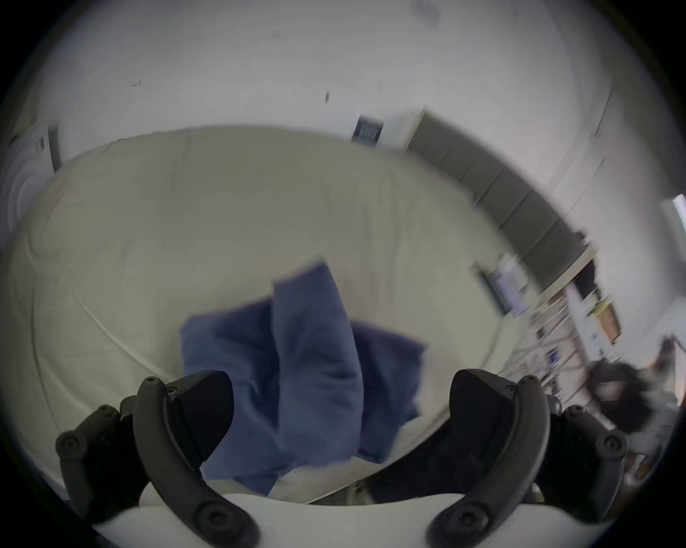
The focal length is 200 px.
Checking: how far is the spot at pixel (374,219) from my camera right now?
[A] 24 centimetres [B] 79 centimetres [C] 144 centimetres [D] 44 centimetres
Answer: D
Which is further off, the spot at pixel (349,224) or the spot at pixel (457,216)?
[A] the spot at pixel (349,224) [B] the spot at pixel (457,216)
Answer: B
The spot at pixel (405,147) is it farther from camera than the spot at pixel (276,122)?
[A] No [B] Yes
Answer: B
